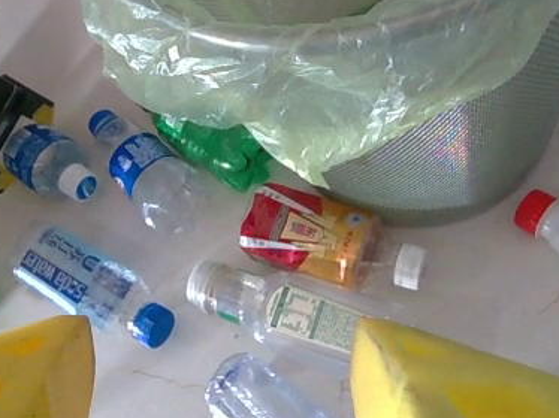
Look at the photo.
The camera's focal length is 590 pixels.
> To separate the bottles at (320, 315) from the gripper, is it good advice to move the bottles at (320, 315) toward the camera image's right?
Yes.
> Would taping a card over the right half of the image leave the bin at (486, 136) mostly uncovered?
No.
